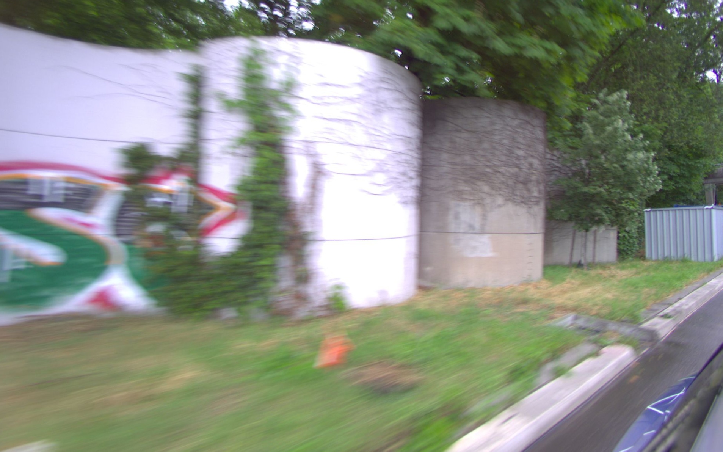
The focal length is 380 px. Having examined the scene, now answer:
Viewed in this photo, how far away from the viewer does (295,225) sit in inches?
228

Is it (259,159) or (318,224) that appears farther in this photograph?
(318,224)

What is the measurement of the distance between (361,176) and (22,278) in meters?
5.44

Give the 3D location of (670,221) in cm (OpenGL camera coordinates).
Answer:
(1206, 18, -1482)

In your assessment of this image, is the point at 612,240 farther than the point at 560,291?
Yes

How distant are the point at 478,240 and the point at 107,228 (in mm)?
7382

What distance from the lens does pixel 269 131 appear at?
5668 millimetres

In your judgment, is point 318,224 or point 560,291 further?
point 560,291

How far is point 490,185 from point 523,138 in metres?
1.43

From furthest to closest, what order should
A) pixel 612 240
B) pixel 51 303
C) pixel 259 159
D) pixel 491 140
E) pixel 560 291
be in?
1. pixel 612 240
2. pixel 560 291
3. pixel 491 140
4. pixel 51 303
5. pixel 259 159

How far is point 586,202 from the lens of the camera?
1171cm

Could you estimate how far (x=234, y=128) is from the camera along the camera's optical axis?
5875mm

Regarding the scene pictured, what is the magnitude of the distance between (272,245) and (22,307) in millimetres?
3978

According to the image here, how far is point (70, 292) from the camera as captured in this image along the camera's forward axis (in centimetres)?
603

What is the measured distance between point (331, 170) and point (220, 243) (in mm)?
2129

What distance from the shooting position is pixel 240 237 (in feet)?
18.9

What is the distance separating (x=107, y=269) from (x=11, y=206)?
1.56 metres

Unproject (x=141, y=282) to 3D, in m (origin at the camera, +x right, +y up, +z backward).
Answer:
(-3.72, -0.91, -6.33)

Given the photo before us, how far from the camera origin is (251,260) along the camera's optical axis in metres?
5.62

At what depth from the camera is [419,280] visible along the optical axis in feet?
29.3

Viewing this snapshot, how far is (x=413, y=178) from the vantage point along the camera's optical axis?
732cm

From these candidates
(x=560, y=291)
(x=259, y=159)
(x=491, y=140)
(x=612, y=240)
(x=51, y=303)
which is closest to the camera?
(x=259, y=159)

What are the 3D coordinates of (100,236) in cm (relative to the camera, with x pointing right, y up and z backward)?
(-433, -17, -619)
